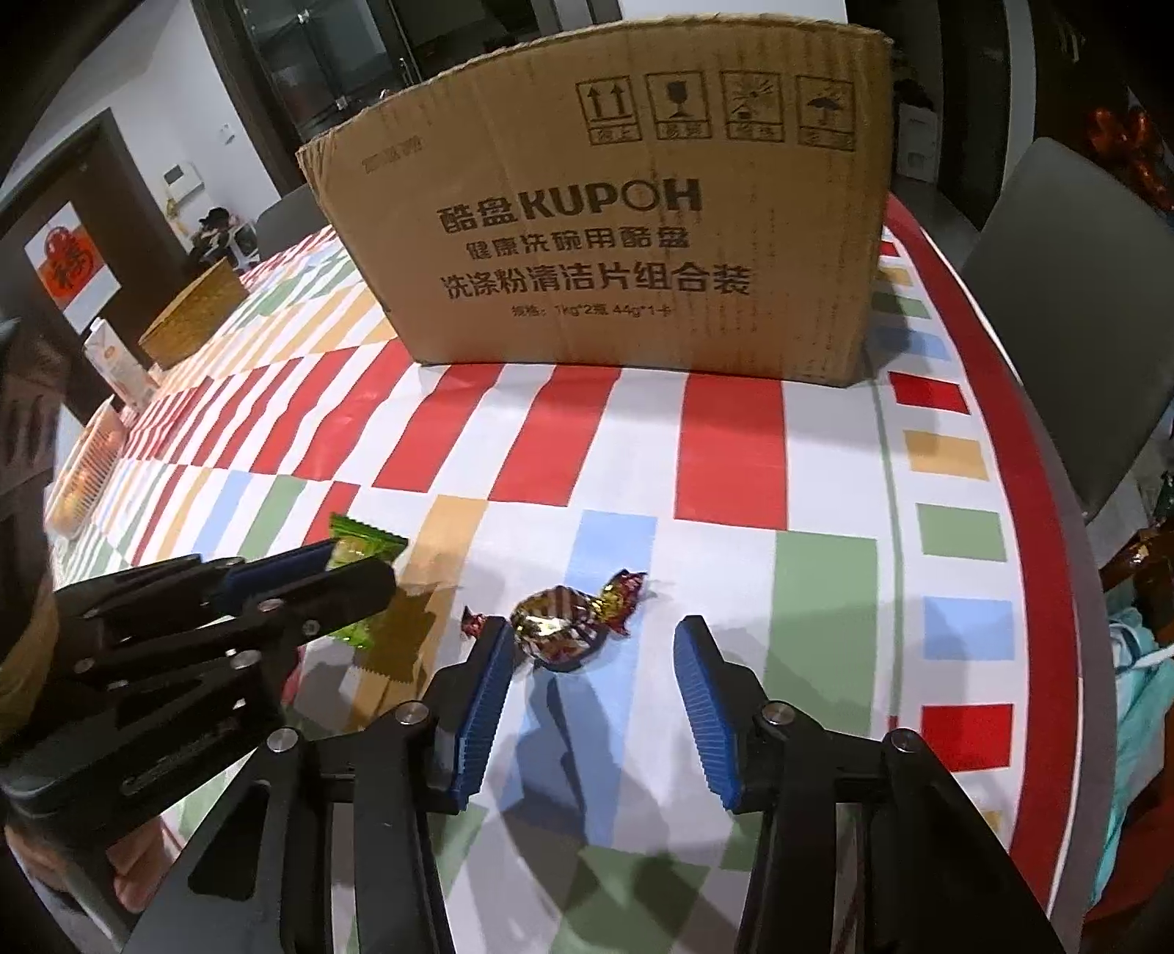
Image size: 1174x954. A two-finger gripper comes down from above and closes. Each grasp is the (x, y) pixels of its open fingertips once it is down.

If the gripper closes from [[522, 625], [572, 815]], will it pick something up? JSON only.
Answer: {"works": false, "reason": "finger_hits_object"}

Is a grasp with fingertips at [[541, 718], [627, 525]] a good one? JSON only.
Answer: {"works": true}

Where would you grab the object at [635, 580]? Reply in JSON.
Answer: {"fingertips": [[555, 542], [605, 719]]}

